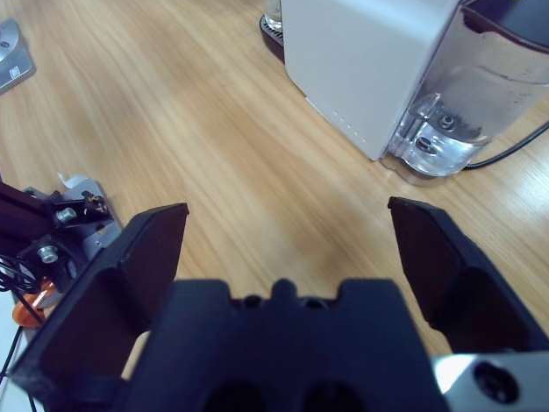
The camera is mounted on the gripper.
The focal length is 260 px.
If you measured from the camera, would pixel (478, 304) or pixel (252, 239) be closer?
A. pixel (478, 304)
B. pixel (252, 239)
A
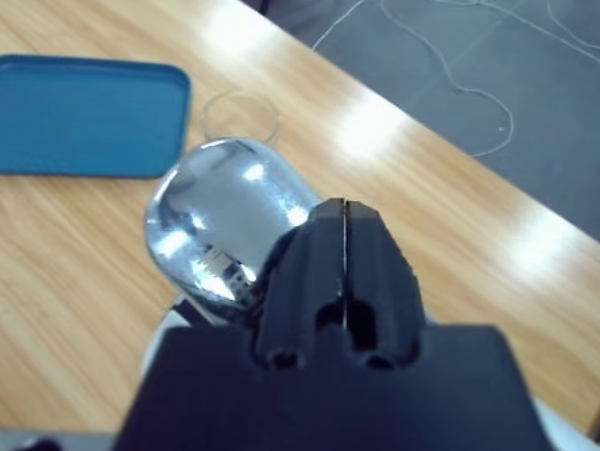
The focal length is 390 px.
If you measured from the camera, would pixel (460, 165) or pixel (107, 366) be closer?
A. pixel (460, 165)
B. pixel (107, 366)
B
